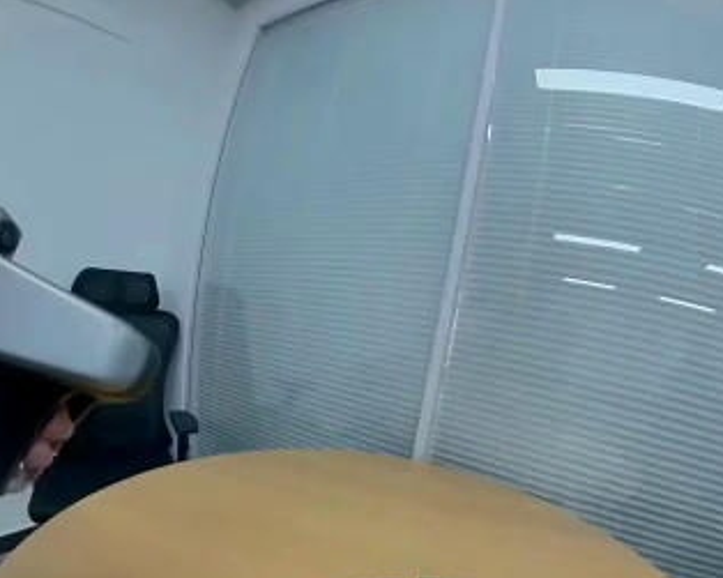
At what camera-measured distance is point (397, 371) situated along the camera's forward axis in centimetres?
91.6

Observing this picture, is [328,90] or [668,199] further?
[328,90]

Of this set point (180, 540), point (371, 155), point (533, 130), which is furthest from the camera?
point (371, 155)

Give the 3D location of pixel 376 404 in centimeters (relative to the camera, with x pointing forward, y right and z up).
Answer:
(93.1, 3.8, -31.6)

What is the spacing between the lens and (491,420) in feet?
2.499

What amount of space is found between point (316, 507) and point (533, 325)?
0.618 m

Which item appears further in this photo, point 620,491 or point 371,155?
point 371,155

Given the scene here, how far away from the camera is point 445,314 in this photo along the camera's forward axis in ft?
2.836

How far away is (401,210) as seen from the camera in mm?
996

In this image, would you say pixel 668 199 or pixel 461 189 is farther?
pixel 461 189

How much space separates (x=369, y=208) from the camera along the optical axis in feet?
3.457

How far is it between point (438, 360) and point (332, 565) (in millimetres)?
580

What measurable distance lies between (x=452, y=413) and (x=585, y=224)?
22.21 inches

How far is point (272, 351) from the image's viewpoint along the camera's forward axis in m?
1.165

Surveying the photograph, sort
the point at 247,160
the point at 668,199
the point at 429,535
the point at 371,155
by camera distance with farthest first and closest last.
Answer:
the point at 247,160 → the point at 371,155 → the point at 668,199 → the point at 429,535

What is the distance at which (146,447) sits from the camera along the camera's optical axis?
46.74 inches

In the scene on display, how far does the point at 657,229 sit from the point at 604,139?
0.256 metres

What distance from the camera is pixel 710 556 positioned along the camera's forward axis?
15.44 inches

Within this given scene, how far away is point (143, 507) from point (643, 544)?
103.4 centimetres

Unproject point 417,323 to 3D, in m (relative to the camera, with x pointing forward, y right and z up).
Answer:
(0.910, 0.147, -0.087)

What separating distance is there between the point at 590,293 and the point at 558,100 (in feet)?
1.696

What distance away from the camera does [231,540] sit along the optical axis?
0.380 metres

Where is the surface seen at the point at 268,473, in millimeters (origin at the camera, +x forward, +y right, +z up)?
(615, -196, -351)
